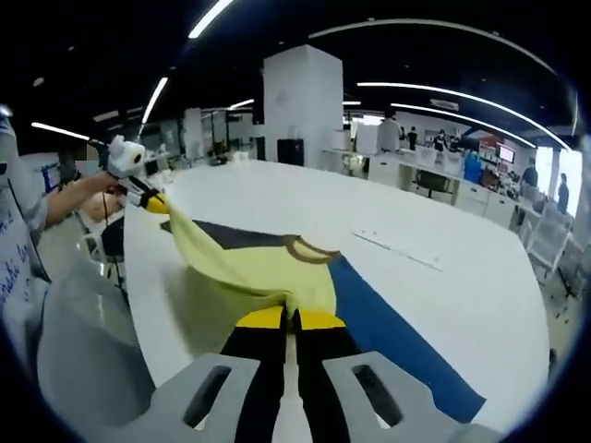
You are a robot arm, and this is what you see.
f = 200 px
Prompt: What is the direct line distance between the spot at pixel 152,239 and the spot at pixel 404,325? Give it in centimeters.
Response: Roughly 68.1 centimeters

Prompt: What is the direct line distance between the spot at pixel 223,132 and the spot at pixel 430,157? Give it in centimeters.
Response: Roughly 554.0 centimeters

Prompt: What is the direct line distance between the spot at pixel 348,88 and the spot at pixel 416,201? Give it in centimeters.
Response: Roughly 559.6 centimeters

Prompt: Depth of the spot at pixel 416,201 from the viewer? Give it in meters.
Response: Roughly 0.776 meters

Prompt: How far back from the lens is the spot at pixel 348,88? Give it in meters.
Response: Roughly 4.636 meters

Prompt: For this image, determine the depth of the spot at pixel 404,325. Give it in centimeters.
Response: Roughly 25.7 centimeters

